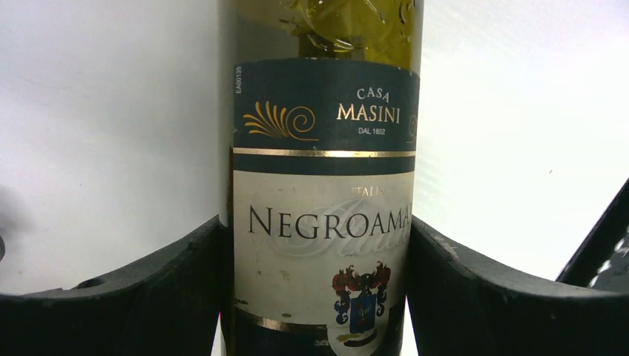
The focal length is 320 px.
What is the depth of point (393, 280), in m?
0.106
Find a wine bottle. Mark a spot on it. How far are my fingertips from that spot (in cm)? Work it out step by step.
Where the fingertips would meet: at (315, 219), depth ≈ 14.9 cm
Wine bottle: at (322, 55), depth ≈ 8.9 cm
Ahead = object depth - fingertip depth = 8.9 - 14.9 = -6.0 cm
Right of the fingertips ≈ 0.3 cm
Down from the fingertips ≈ -5.3 cm
Total distance = sqrt(ahead^2 + right^2 + down^2) = sqrt((-6.0)^2 + 0.3^2 + (-5.3)^2) = 8.0 cm
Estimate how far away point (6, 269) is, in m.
0.196
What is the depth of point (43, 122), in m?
0.177
